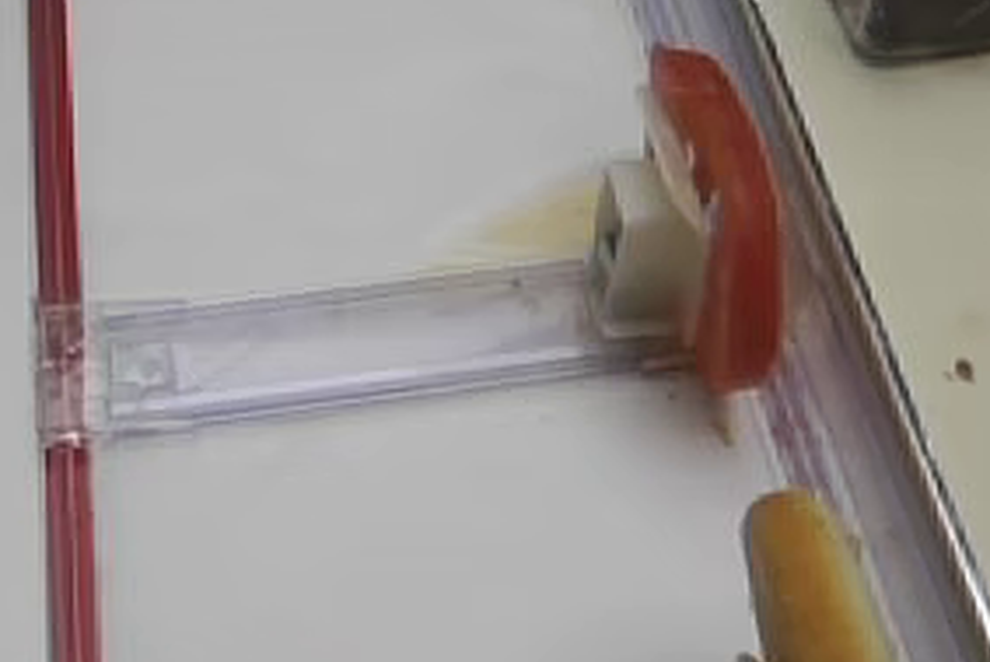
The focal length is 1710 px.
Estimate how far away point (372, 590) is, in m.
0.375
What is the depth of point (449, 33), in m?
0.470
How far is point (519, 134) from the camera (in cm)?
44.9
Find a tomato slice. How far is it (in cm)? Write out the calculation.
Pixel: (736, 327)
Edges: (700, 54), (753, 386)
Apparent span = √((753 − 700)² + (386 − 54)²) = 336 px
True span ≈ 7.7 cm
Depth = focal length × true span ÷ apparent span = 1710 × 7.7 ÷ 336 = 39.2 cm
